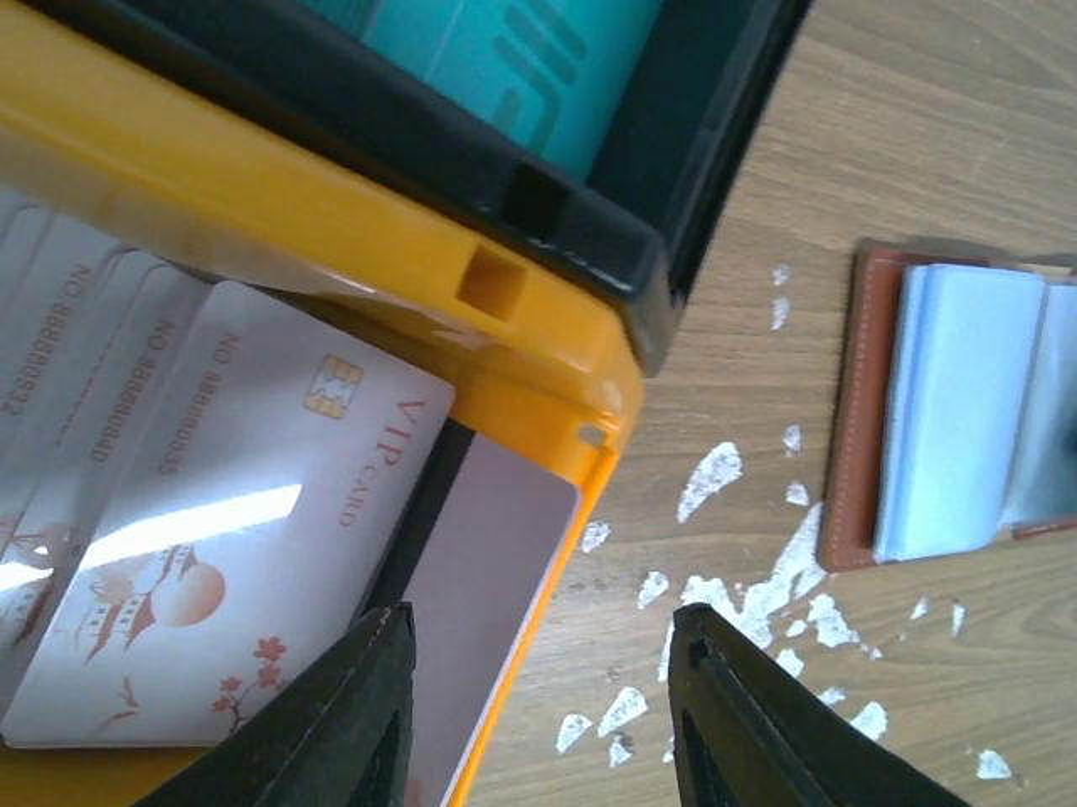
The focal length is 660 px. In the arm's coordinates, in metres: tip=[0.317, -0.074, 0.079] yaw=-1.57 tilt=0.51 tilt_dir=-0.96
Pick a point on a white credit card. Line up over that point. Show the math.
White credit card: at (39, 562)
Going straight down, the gripper lands at: (466, 564)
Error right in the image ≈ -0.071 m
Error up in the image ≈ 0.007 m
Image right, in the arm's axes = (cos(yaw), sin(yaw)) = (cos(-1.57), sin(-1.57)) = (0.001, -1.000)
Image up, in the arm's axes = (-sin(yaw), cos(yaw)) = (1.000, 0.001)
Move = error right × image right + error up × image up = -0.071 × (0.001, -1.000) + 0.007 × (1.000, 0.001) = (0.007, 0.071) m
Target = tip + move = (0.317, -0.074) + (0.007, 0.071) = (0.324, -0.003) m
Length of the move = √(0.007² + 0.071²) = 0.071 m
Lined up already (within 0.02 m)? 0.071 ≥ 0.02, so no
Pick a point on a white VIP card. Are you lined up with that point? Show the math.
White VIP card: at (233, 555)
Going straight down, the gripper lands at: (466, 564)
Error right in the image ≈ -0.041 m
Error up in the image ≈ 0.003 m
Image right, in the arm's axes = (cos(yaw), sin(yaw)) = (cos(-1.57), sin(-1.57)) = (0.001, -1.000)
Image up, in the arm's axes = (-sin(yaw), cos(yaw)) = (1.000, 0.001)
Move = error right × image right + error up × image up = -0.041 × (0.001, -1.000) + 0.003 × (1.000, 0.001) = (0.003, 0.041) m
Target = tip + move = (0.317, -0.074) + (0.003, 0.041) = (0.320, -0.033) m
Length of the move = √(0.003² + 0.041²) = 0.041 m
Lined up (within 0.02 m)? 0.041 ≥ 0.02, so no
